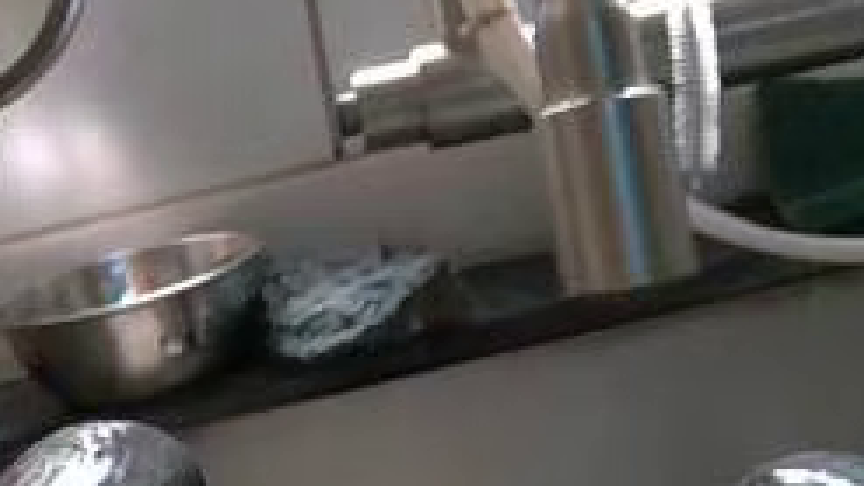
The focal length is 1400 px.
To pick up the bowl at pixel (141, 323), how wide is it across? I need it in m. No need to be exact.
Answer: 0.08
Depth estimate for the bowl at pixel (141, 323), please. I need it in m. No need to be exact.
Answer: 0.41
